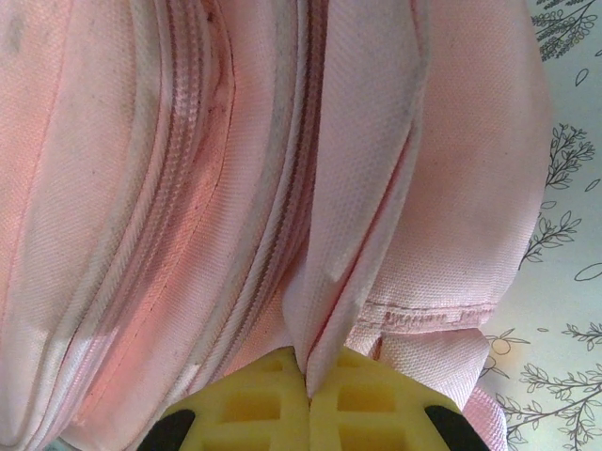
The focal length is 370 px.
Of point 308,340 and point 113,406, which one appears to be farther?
point 113,406

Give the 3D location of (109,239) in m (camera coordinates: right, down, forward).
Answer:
(-0.049, 0.004, 0.093)

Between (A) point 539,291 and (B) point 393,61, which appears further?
(A) point 539,291

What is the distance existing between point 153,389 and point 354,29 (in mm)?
109

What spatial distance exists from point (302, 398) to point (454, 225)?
0.053 metres

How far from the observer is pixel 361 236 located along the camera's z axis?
69mm

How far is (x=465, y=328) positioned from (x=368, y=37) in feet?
0.243

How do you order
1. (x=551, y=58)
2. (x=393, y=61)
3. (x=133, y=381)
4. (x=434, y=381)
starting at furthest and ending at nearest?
1. (x=551, y=58)
2. (x=133, y=381)
3. (x=434, y=381)
4. (x=393, y=61)

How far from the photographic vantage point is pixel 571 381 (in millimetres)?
138

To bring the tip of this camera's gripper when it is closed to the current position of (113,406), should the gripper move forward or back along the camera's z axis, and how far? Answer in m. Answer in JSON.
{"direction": "forward", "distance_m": 0.026}

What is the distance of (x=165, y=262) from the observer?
4.02 inches

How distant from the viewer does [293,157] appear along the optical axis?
0.083 m

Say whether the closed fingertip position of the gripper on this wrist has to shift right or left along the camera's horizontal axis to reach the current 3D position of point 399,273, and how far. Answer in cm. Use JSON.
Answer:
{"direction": "right", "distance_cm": 2.0}

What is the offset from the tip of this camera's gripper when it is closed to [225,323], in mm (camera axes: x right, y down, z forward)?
(-22, -10, 2)

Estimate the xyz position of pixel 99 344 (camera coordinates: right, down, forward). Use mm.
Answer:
(-60, 35, 106)

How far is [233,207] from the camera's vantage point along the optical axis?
9.1 cm

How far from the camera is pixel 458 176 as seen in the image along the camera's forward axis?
87 millimetres

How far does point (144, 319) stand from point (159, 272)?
1.7 centimetres

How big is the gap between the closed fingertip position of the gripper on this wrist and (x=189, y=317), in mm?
34

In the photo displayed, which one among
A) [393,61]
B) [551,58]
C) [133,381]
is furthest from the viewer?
[551,58]

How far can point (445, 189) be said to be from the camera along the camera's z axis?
8.6 centimetres

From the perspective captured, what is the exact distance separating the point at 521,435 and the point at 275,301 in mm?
126

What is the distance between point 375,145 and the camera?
2.54 inches

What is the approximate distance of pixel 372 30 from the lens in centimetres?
6.2

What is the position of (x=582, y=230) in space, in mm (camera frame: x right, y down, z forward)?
(102, 2, 133)

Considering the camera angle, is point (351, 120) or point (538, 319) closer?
point (351, 120)
